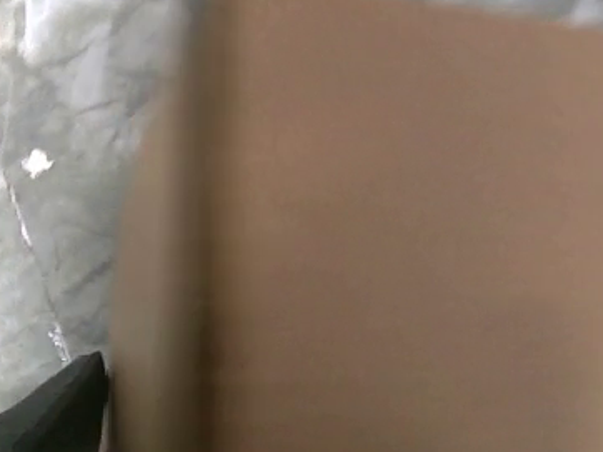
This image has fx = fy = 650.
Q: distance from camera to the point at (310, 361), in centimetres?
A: 7.5 cm
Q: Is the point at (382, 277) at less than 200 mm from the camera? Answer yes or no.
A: Yes
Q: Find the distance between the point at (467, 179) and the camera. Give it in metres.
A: 0.083 m
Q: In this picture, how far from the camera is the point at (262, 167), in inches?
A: 3.1 in
